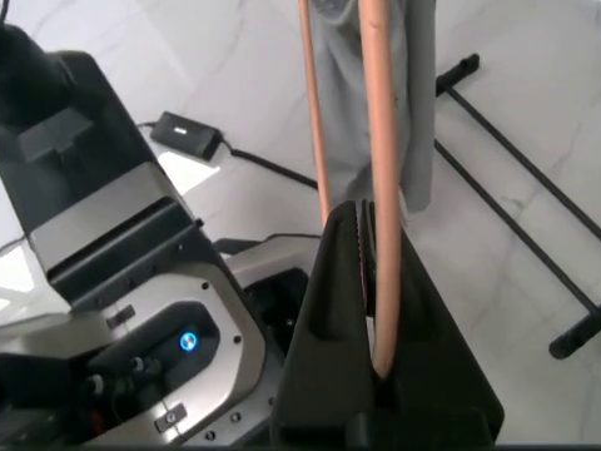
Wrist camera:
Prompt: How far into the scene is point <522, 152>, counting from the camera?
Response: 104.6 centimetres

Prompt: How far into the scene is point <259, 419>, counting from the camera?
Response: 36.0 centimetres

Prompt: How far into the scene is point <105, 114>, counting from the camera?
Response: 48.3 centimetres

